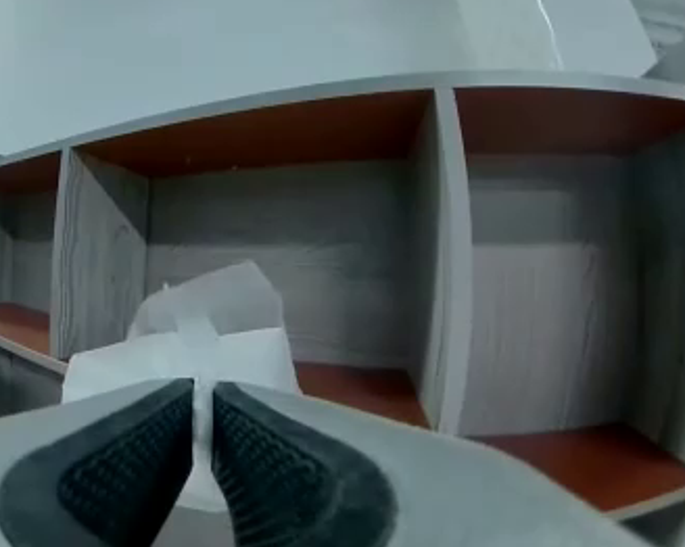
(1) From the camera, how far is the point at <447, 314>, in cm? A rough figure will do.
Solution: 19 centimetres
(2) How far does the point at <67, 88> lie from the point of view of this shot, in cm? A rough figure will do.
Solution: 33 centimetres
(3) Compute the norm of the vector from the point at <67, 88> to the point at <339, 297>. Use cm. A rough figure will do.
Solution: 54 centimetres
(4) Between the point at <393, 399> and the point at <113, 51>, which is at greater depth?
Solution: the point at <113, 51>
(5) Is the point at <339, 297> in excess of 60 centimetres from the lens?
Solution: no
